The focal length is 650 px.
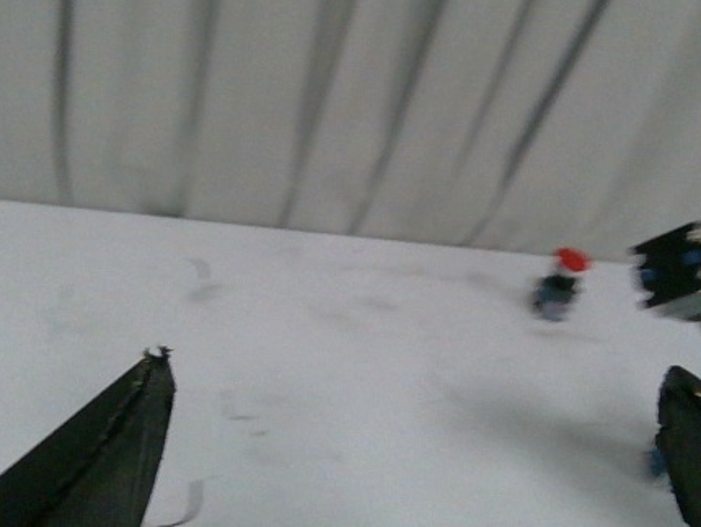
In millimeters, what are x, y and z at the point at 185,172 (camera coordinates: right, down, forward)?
(-172, -95, 671)

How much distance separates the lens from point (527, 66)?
0.635m

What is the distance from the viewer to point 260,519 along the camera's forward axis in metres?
0.443

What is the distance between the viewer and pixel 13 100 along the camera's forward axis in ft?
1.911

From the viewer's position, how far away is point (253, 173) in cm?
67.3

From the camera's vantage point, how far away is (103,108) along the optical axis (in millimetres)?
605

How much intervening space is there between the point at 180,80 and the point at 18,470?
0.575m

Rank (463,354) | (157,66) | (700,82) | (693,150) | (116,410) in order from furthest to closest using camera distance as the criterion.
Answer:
(693,150)
(700,82)
(463,354)
(157,66)
(116,410)

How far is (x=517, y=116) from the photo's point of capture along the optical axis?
0.674 metres

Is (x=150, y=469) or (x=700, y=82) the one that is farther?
(x=700, y=82)

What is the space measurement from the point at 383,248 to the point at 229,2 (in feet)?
1.073

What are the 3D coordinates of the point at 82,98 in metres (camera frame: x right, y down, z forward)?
(-0.250, -0.153, 0.594)

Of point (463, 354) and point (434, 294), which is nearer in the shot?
point (463, 354)

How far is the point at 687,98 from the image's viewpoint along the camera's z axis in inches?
27.44

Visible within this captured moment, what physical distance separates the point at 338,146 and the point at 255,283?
0.163 metres

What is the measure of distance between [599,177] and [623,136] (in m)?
0.055

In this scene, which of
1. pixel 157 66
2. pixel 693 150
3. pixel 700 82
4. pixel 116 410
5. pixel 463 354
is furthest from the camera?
pixel 693 150

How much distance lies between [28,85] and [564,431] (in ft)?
1.871

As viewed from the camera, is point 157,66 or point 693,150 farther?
point 693,150

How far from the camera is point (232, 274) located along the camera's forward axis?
25.59 inches

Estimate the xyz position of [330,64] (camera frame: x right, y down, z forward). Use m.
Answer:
(-0.019, -0.189, 0.607)

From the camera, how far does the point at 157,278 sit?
0.619 m

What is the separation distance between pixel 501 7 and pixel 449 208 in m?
0.240
